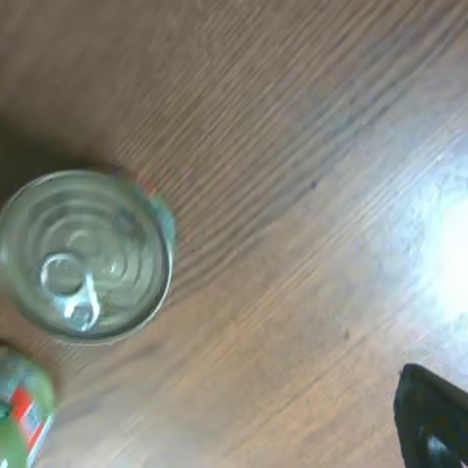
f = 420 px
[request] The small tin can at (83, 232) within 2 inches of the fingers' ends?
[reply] no
